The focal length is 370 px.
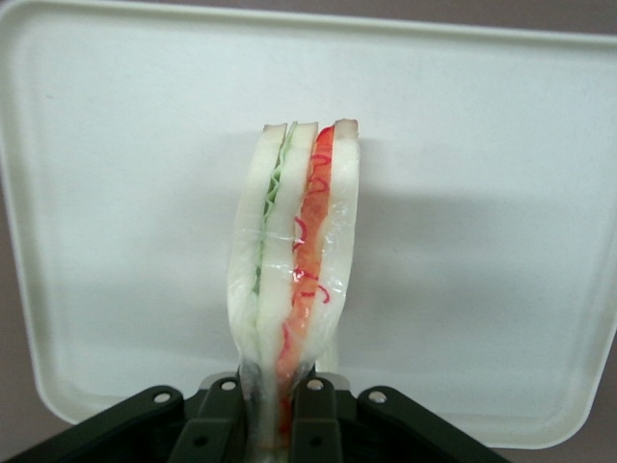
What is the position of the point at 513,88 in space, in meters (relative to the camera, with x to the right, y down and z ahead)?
(0.114, -0.084, 0.209)

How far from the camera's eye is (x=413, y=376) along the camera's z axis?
0.856 feet

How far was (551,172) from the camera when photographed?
222mm

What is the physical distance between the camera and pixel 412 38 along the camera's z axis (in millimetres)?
202

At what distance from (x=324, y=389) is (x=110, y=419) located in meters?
0.060

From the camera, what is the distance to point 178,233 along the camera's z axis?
23.3 cm

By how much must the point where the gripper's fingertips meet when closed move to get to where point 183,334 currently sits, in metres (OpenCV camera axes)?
(-0.074, 0.014, 0.089)

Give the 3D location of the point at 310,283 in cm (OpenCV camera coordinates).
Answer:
(0.0, 1.6, 12.7)

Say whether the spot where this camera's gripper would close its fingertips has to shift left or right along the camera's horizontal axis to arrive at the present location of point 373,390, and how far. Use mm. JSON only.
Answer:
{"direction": "right", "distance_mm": 31}

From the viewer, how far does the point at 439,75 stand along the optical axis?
207 millimetres

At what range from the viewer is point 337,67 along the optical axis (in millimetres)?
206

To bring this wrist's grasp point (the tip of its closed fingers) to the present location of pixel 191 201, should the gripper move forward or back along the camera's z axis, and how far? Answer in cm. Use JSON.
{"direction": "forward", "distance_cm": 6.3}

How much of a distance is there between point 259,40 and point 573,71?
17.4 cm

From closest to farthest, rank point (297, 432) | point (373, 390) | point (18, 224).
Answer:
1. point (297, 432)
2. point (373, 390)
3. point (18, 224)

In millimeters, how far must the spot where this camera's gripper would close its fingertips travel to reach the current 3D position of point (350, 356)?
105

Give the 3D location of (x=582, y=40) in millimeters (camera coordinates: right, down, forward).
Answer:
(147, -106, 202)

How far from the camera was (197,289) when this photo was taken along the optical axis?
9.57 inches

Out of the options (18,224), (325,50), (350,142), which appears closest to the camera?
(350,142)

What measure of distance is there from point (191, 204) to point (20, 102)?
10.8cm

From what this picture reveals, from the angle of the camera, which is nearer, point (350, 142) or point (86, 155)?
point (350, 142)

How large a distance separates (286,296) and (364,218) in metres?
0.116

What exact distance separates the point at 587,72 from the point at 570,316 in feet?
0.498

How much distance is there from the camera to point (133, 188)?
0.737 ft

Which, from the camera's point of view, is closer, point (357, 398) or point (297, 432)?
point (297, 432)

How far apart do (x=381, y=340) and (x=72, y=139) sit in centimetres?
22.8

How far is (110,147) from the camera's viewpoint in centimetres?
21.8

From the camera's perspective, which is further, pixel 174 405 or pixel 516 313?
pixel 516 313
